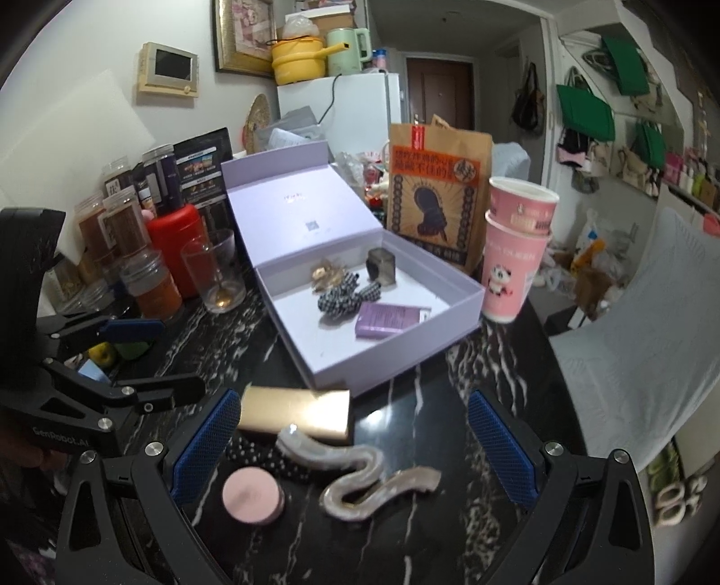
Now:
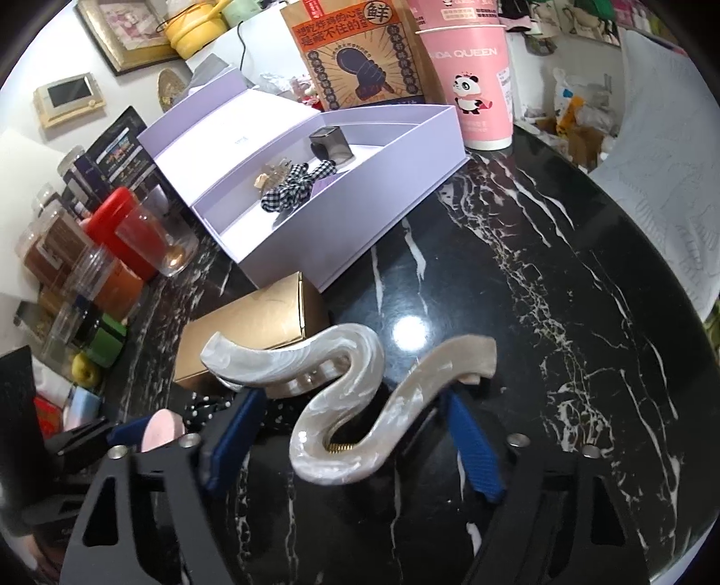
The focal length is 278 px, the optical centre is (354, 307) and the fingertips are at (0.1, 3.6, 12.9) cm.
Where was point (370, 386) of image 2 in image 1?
[372, 479]
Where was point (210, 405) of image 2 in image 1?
[255, 450]
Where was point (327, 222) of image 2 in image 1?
[372, 362]
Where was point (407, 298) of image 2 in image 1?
[404, 424]
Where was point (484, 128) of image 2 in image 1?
[499, 307]
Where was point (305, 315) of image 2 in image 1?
[347, 426]
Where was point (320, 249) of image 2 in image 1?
[360, 376]
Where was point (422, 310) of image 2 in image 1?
[411, 435]
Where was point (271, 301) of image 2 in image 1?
[324, 404]
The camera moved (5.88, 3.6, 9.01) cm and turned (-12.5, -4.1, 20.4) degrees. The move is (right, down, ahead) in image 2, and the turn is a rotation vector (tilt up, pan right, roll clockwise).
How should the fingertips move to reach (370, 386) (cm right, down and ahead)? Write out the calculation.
Same point in image 1: (372, 479)
Lens distortion: too large to triangulate
Depth ≈ 9.9 cm
Right of the camera = (x − centre x) × depth / focal length = (370 − 354) × 9.9 / 278 = 0.6 cm
Down from the camera = (y − centre y) × depth / focal length = (386 − 307) × 9.9 / 278 = 2.8 cm
From the fingertips = (right, down, depth) − fingertips = (0.6, 2.8, 9.9) − (0.1, 3.6, 12.9) = (0.5, -0.8, -3.0) cm
Would the fingertips close on that exact spot? maybe
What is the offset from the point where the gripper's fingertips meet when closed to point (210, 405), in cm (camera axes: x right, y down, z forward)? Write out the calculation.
Same point in image 1: (255, 450)
Lens distortion: too large to triangulate
Depth ≈ 14.4 cm
Right of the camera ≈ -8.7 cm
Down from the camera ≈ 5.9 cm
From the fingertips = (right, down, depth) − fingertips = (-8.7, 5.9, 14.4) − (0.1, 3.6, 12.9) = (-8.8, 2.3, 1.5) cm
Would the fingertips close on that exact spot? no
